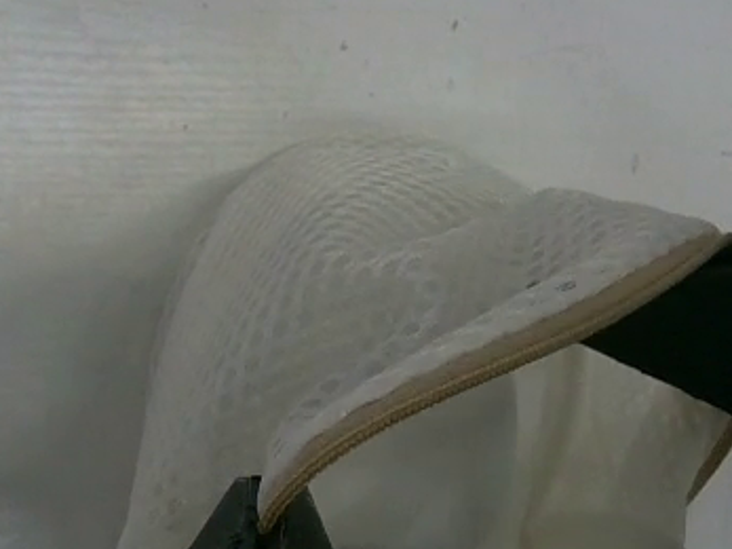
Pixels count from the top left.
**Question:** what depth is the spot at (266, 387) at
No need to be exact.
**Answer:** About 15 centimetres from the camera.

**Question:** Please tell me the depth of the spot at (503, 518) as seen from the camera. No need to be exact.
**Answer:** It's roughly 27 centimetres from the lens.

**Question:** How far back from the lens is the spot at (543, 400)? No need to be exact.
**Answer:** About 26 centimetres from the camera.

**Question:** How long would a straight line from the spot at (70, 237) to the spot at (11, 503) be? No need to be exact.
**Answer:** I'd say 7 centimetres.

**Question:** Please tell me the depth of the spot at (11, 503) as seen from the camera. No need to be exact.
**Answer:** 19 centimetres from the camera.

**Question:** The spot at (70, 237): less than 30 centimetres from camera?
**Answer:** yep

